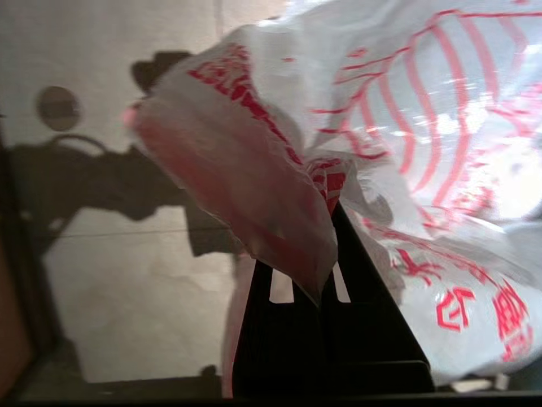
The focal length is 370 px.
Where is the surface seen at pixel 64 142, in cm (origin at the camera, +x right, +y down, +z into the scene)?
(-29.8, -8.7, 52.3)

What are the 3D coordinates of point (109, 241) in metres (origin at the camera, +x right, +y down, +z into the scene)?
(-0.254, 0.059, 0.569)

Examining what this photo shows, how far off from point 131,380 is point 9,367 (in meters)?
0.199

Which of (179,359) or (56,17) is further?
(179,359)

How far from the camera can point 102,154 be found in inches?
20.85

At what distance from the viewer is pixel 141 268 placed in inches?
23.01

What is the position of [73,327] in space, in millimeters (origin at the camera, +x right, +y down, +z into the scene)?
(-332, 207, 607)

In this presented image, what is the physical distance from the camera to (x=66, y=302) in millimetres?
595

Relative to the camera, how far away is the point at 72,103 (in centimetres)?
50.6

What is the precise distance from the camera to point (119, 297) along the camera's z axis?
1.958 ft

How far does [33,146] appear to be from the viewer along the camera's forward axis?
52.2 centimetres

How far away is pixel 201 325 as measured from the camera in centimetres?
61.8

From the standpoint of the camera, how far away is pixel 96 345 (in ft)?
2.031

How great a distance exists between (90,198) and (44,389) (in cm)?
37.2

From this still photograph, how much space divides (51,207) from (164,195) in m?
0.173

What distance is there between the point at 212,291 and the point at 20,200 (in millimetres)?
319

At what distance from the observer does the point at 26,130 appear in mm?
514

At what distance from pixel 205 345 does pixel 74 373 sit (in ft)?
0.777

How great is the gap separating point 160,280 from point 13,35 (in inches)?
15.53
